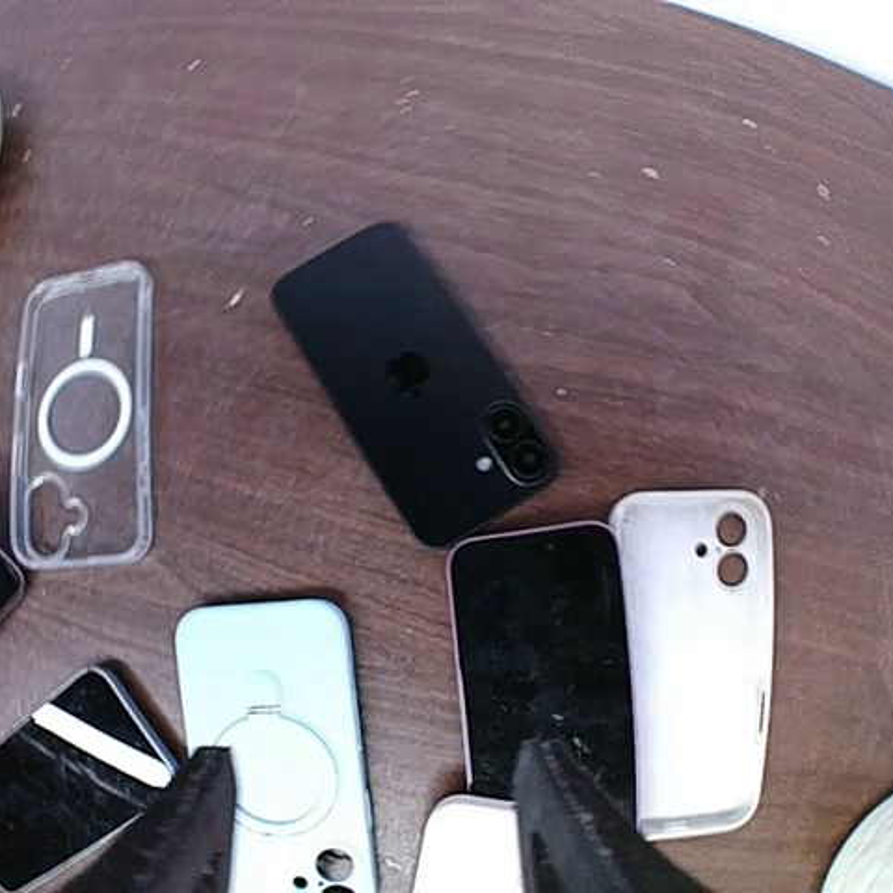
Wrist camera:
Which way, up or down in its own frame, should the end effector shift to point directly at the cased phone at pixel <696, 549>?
down
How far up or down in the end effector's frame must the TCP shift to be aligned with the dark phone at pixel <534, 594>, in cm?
6.5 down
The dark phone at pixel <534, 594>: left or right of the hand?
right
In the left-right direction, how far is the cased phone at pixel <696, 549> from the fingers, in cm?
14.1 right
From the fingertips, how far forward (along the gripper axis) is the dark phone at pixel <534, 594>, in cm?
13.4
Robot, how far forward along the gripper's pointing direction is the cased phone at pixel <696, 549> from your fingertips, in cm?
14.3
